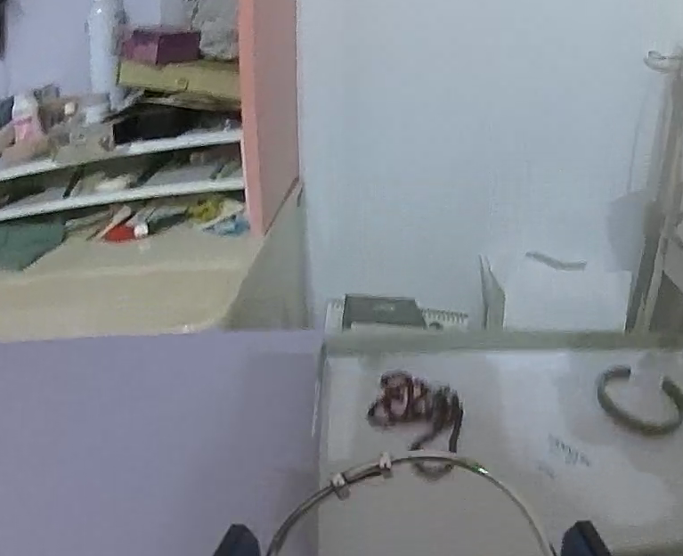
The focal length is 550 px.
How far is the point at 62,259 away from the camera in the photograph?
639 millimetres

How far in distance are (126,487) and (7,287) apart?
0.431 meters

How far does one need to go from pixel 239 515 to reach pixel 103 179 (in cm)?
56.5

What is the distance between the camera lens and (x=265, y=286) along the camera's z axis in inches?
25.21

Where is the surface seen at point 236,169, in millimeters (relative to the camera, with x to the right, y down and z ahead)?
(-134, -141, 684)

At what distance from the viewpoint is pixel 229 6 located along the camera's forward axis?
63.8 cm

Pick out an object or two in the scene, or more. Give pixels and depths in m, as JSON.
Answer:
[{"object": "desk", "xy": [60, 486], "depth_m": 0.296}]

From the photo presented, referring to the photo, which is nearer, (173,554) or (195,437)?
(173,554)

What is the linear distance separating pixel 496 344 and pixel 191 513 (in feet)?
0.780

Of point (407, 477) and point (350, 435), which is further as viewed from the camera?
point (350, 435)

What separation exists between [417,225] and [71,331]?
0.564 meters

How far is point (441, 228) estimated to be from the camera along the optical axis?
0.879m

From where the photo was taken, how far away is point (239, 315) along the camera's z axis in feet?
1.740

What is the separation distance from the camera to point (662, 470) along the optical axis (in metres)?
0.282

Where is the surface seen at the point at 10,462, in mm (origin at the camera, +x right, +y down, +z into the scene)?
(-235, 112, 314)

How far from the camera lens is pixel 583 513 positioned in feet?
0.853

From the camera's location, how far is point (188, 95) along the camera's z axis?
2.114ft

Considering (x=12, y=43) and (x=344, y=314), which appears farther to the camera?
(x=12, y=43)
